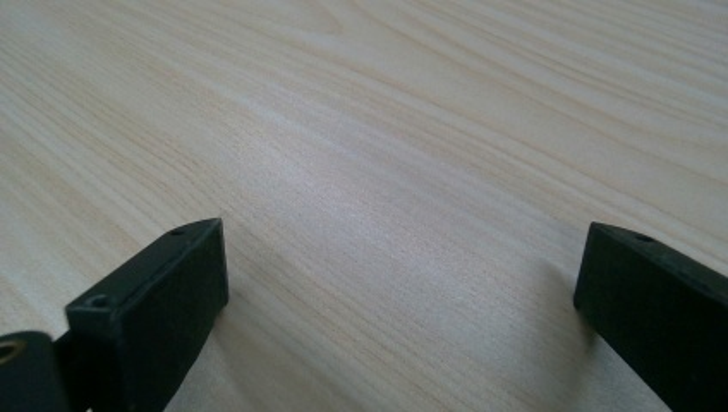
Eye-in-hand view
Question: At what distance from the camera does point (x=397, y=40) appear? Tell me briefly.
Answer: I'd say 5.7 inches.

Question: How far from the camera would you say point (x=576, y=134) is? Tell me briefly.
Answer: About 4.8 inches.

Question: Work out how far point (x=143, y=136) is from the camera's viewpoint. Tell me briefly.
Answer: It's roughly 4.9 inches from the lens.

